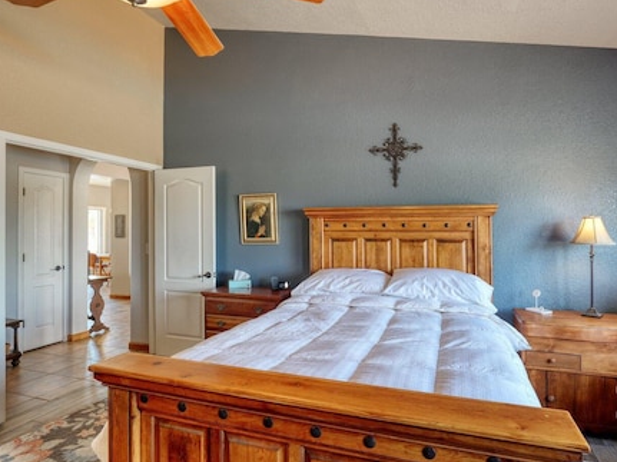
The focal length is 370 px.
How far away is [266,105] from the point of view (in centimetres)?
378

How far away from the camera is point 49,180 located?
4736mm

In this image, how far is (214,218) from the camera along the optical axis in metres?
3.81

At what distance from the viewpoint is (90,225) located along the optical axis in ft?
32.7

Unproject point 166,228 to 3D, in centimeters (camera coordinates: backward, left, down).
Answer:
(-404, 147, -3)

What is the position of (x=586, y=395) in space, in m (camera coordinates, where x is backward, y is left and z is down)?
(-2.32, -1.81, 1.07)

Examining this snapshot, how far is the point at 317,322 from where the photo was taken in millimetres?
2204

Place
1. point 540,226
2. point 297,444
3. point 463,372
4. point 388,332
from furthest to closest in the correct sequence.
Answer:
point 540,226 > point 388,332 > point 463,372 > point 297,444

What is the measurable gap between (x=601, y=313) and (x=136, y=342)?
15.0 ft

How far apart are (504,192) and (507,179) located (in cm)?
11

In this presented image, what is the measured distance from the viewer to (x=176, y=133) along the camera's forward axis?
4179 millimetres

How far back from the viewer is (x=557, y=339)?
2.39m

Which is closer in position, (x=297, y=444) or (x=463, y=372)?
(x=297, y=444)

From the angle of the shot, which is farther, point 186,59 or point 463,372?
point 186,59

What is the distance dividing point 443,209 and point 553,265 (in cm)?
100

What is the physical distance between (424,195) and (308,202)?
3.61 ft

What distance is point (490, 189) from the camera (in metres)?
3.05

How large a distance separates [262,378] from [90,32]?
11.7 ft

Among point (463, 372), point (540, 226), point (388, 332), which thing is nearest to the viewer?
point (463, 372)

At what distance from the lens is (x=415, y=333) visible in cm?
191

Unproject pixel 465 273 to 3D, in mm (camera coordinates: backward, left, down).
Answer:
(-2773, -1212, 327)

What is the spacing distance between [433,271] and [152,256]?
311 cm

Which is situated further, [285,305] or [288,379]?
[285,305]
